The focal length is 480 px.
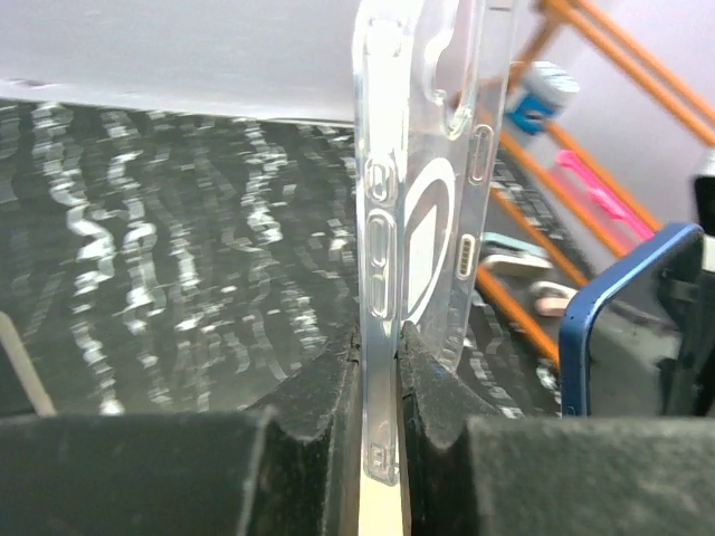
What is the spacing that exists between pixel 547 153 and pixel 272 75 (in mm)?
375

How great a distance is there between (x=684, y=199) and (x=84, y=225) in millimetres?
785

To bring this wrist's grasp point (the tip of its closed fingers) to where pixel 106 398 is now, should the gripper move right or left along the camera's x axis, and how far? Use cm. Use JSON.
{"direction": "left", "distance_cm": 20.1}

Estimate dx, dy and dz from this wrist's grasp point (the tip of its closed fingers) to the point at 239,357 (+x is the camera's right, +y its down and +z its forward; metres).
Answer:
(-0.114, 0.063, 0.297)

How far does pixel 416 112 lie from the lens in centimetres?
11.4

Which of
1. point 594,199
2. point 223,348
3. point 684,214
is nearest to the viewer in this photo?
point 223,348

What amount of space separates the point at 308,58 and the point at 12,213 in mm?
386

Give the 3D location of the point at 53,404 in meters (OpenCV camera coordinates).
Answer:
(-0.224, 0.101, 0.366)

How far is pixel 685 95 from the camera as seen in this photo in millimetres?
532

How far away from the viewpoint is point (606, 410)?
13.3 cm

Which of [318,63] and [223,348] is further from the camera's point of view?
[318,63]

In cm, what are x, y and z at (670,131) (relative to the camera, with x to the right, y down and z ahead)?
(47.8, -20.9, 70.3)

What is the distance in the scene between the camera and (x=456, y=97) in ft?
0.424

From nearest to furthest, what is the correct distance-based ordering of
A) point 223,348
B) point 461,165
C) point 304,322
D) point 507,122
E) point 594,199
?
point 461,165, point 223,348, point 304,322, point 594,199, point 507,122

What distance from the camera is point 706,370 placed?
195mm

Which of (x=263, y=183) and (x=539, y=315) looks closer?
(x=263, y=183)

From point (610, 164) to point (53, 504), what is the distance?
901 mm

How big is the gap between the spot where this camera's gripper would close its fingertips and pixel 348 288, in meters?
0.396

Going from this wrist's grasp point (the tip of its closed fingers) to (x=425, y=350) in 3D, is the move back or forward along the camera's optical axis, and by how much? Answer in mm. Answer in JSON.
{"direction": "back", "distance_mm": 36}

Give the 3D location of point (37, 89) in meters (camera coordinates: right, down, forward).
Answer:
(-0.340, -0.190, 0.533)

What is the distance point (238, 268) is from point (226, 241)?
3.5cm

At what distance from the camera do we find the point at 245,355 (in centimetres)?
44.9

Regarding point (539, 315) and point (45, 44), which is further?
point (539, 315)

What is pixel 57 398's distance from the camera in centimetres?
37.0

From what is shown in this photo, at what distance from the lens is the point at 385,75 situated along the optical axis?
0.096 metres

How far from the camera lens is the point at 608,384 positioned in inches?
5.15
